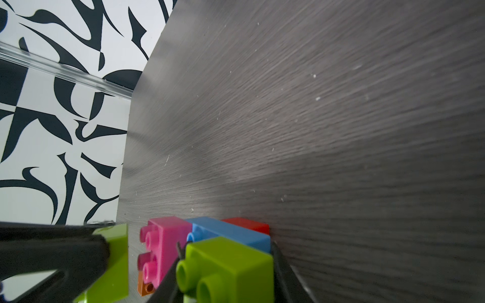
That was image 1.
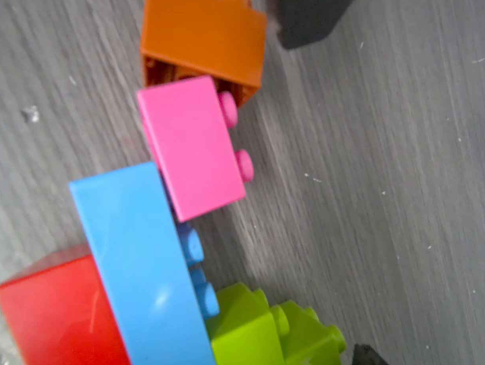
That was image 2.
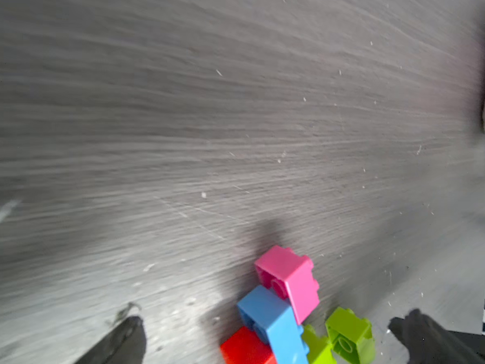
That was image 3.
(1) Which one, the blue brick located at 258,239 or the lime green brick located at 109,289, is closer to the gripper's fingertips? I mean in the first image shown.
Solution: the blue brick
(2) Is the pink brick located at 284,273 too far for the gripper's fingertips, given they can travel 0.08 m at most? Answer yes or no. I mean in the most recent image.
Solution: no
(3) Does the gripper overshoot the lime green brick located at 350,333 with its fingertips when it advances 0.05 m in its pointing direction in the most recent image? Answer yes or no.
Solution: no
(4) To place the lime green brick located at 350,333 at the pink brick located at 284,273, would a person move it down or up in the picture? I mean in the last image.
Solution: up
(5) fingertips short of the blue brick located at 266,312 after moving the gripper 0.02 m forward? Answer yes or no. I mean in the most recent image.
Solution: yes
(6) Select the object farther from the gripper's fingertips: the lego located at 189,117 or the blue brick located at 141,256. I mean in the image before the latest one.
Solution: the lego
